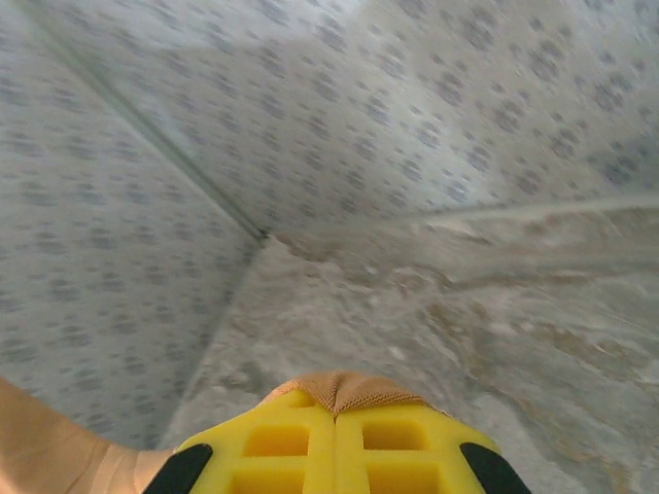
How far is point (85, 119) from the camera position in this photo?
75.3 centimetres

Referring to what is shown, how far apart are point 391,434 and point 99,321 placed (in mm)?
826

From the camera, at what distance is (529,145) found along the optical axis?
1.843ft

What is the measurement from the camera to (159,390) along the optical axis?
33.19 inches

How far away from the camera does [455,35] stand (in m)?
0.474

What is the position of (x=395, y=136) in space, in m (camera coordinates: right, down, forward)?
(0.103, -0.176, 0.636)

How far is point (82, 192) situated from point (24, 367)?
1.041 feet

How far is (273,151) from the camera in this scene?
77.7cm

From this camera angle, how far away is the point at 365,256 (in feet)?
2.526

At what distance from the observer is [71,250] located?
0.725 meters

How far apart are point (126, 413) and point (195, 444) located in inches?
34.27

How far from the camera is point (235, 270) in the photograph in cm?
101.1

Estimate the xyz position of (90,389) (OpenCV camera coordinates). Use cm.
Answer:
(-44.8, 26.4, 74.0)

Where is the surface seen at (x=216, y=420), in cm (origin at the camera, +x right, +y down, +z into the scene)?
(-20.8, 31.5, 72.7)

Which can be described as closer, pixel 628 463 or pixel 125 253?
pixel 628 463

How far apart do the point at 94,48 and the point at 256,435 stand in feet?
2.812

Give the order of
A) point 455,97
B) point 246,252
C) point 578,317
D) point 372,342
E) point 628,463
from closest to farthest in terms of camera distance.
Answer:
point 628,463 < point 578,317 < point 455,97 < point 372,342 < point 246,252

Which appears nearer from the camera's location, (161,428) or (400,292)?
(400,292)

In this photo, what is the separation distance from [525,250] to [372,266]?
263 millimetres

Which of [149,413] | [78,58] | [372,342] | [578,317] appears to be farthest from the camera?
[149,413]

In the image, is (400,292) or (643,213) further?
(400,292)

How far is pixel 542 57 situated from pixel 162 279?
2.566ft

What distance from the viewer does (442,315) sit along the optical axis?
602 millimetres
